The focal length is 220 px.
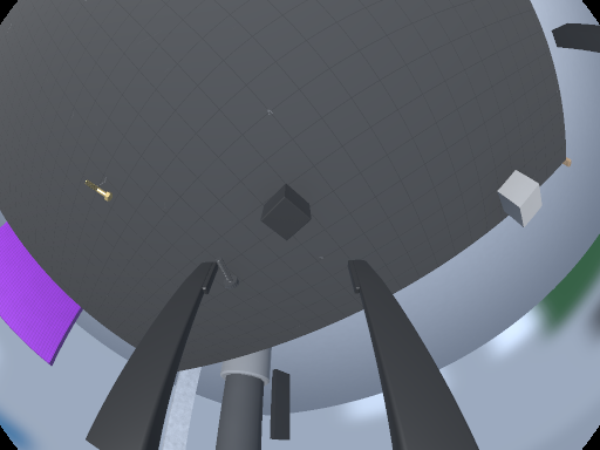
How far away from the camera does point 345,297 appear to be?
0.227m

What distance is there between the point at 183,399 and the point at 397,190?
100.75 inches

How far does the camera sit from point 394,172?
15.5 centimetres

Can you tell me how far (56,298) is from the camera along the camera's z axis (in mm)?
524

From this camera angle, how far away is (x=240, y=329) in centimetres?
26.0

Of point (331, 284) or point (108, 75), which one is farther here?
point (331, 284)

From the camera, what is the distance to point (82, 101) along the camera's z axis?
0.106m

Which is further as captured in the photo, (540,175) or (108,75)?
(540,175)

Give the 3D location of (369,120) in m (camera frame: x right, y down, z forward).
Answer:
(0.047, -0.071, 0.135)

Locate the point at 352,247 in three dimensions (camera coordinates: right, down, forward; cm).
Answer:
(4.5, 2.0, 19.2)

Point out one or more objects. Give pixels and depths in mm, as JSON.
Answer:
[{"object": "cube", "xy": [520, 197], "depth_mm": 135}, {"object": "block", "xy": [286, 212], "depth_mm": 144}, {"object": "bolt", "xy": [99, 189], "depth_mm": 147}]

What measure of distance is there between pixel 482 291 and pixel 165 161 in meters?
2.602

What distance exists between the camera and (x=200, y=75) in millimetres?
115

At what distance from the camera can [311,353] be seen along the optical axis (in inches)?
80.69

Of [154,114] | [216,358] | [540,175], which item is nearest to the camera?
[154,114]

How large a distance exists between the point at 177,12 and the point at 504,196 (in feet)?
1.020

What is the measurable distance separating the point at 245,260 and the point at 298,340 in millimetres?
1983

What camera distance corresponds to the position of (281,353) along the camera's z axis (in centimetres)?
203.9
